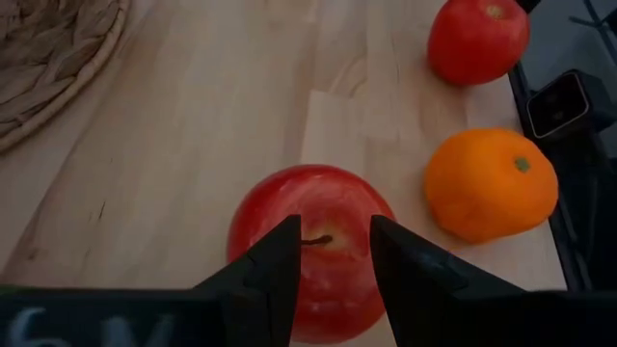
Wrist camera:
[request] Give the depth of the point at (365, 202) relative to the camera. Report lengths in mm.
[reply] 135 millimeters
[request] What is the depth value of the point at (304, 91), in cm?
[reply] 24.9 centimeters
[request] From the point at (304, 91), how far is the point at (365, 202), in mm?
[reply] 141 millimeters
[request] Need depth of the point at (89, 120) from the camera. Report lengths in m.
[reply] 0.198 meters
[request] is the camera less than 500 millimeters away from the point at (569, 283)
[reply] yep
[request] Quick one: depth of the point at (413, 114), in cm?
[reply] 26.4 centimeters
